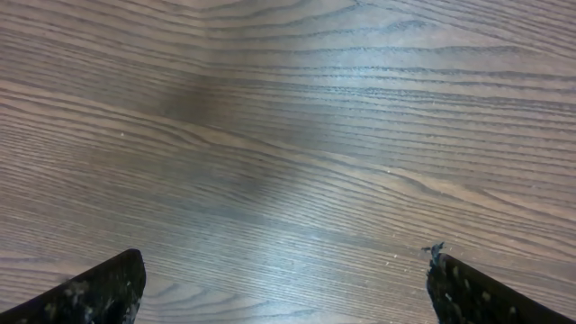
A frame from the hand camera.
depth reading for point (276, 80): 24 centimetres
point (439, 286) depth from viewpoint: 9 centimetres
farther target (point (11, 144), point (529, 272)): point (529, 272)
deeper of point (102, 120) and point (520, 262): point (520, 262)
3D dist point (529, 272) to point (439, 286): 29 centimetres
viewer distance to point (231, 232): 28 centimetres
